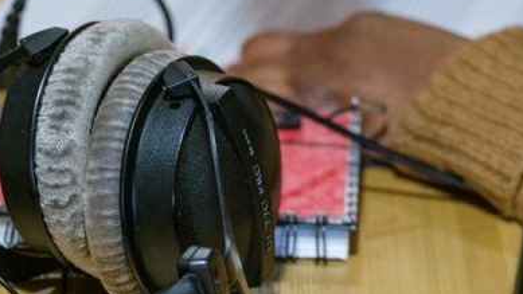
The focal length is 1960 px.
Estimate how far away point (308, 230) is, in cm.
87.7
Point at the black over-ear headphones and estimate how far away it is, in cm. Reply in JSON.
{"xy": [92, 211], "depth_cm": 76.0}
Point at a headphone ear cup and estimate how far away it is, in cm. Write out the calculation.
Pixel: (114, 175)
Endpoints: (109, 293), (139, 57)
Size in pixels = √((139 - 109)² + (293 - 57)²) = 238 px
Physical size ≈ 9.3 cm
Distance = focal length · physical size / size in pixels = 1960 · 9.3 / 238 = 76.6 cm
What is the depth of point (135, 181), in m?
0.759
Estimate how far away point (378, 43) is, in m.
1.008
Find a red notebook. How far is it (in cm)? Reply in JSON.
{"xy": [299, 191], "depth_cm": 89.9}
